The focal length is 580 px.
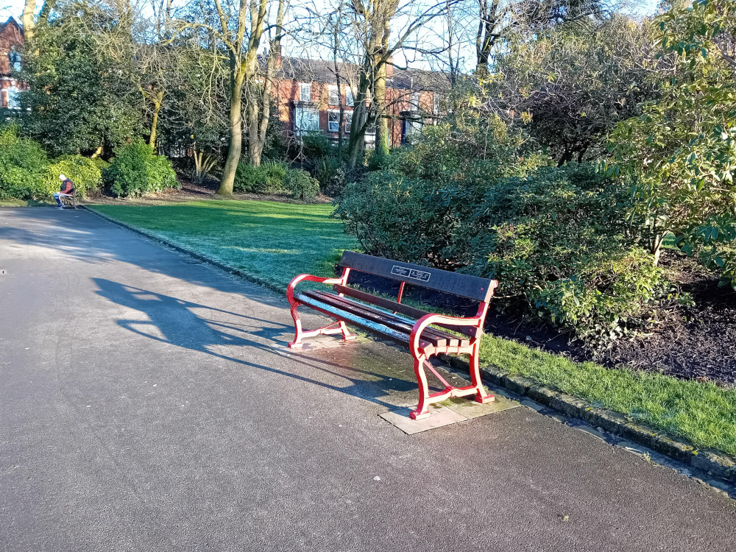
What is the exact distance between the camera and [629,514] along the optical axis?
122 inches

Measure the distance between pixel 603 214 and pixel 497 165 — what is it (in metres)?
1.94

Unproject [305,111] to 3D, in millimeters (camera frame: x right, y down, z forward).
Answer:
(-4728, -12505, 44469)

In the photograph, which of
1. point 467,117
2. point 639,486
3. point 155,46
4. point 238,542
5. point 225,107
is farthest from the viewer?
point 225,107

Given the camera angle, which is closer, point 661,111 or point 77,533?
point 77,533

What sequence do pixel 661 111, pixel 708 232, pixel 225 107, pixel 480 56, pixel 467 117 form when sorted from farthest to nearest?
pixel 225 107
pixel 480 56
pixel 467 117
pixel 661 111
pixel 708 232

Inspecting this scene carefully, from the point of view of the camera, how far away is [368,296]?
5652mm

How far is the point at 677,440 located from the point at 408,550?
2.05m

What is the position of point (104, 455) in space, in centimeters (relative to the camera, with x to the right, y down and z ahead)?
(-165, 112, 365)

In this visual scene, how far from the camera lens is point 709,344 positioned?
5.56 m

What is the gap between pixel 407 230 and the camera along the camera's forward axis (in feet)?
26.9

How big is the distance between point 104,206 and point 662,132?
68.1ft

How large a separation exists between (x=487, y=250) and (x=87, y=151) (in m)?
24.8

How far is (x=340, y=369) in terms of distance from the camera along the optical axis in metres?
5.33

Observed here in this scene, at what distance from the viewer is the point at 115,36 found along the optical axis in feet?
77.6

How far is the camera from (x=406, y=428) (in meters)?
4.12

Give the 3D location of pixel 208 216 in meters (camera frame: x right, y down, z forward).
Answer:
(-5.27, -1.98, 19.34)

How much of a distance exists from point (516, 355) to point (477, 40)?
40.3ft

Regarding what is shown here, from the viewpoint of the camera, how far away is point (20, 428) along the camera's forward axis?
13.1 ft

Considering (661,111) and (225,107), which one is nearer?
(661,111)

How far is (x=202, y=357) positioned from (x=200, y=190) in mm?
24653

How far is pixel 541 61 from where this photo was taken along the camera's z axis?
8.74 meters

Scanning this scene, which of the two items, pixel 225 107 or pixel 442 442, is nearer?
pixel 442 442
